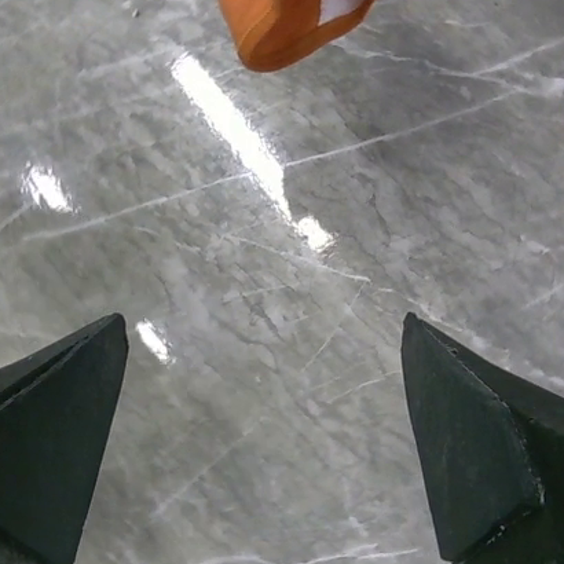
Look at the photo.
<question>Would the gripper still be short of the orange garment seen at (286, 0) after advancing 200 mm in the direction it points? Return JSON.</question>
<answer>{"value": false}</answer>
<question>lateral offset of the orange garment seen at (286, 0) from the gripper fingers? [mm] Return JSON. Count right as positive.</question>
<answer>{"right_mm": 7}</answer>
